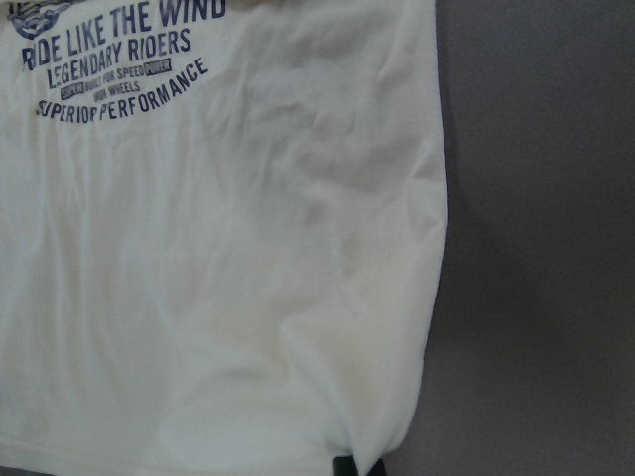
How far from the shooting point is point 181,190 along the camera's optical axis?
10.36 inches

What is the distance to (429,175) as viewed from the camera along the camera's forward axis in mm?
219

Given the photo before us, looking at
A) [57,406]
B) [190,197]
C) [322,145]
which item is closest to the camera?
[322,145]

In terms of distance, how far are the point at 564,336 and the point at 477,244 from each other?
5.5 cm

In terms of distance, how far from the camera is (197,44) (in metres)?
0.26

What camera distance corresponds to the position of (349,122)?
0.753 feet

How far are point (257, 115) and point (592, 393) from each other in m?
0.21

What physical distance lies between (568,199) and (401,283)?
0.08m

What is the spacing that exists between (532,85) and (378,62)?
7.1 cm

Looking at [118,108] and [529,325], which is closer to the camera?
[529,325]

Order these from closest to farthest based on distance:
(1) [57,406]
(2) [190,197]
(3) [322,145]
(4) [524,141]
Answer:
(4) [524,141]
(3) [322,145]
(2) [190,197]
(1) [57,406]

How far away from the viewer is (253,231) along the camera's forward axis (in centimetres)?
24.9

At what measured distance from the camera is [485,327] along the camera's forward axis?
21.7 centimetres

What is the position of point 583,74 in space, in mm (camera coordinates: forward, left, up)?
(199, -116, 71)

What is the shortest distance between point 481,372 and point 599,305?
60 mm

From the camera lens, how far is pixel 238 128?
250 mm

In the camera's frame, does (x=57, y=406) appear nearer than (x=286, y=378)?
No

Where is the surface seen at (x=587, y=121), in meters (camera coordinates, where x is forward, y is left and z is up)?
(0.200, -0.117, 0.050)

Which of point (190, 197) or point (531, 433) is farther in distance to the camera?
point (190, 197)

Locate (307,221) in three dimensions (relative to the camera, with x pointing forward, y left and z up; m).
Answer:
(0.239, 0.006, 0.008)

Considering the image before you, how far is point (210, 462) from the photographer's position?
25.9cm

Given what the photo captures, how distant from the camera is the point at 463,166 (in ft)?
0.71

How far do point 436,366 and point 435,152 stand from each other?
0.341ft
